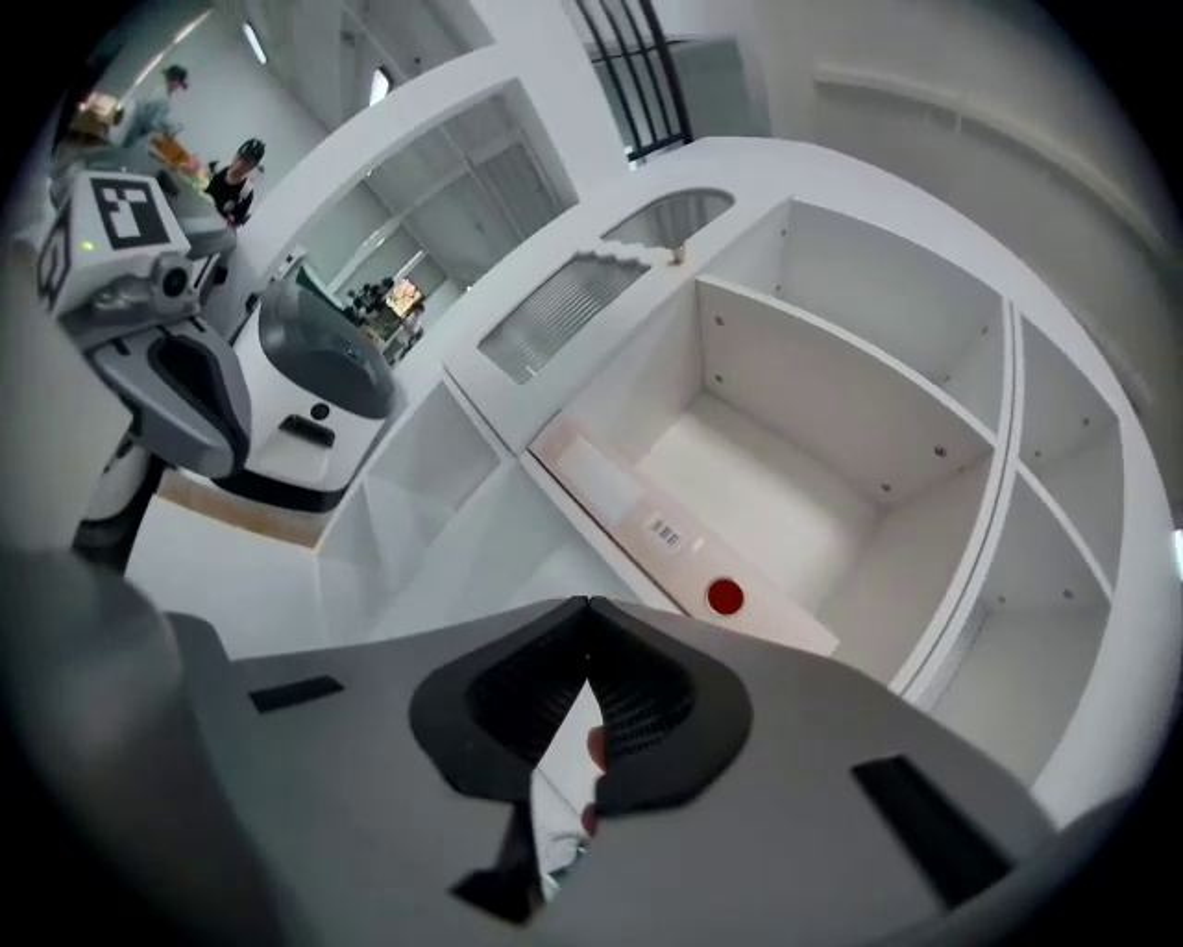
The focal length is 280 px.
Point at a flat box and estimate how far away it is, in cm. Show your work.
Pixel: (675, 550)
Edge pixels: (655, 581), (701, 525)
Size in pixels = sqrt((701 - 655)**2 + (581 - 525)**2) = 72 px
True size ~ 5.3 cm
Distance = focal length * true size / size in pixels = 280 * 5.3 / 72 = 20.6 cm
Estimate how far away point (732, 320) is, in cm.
30.4
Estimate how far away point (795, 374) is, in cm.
28.9
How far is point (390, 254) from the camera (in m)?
3.957
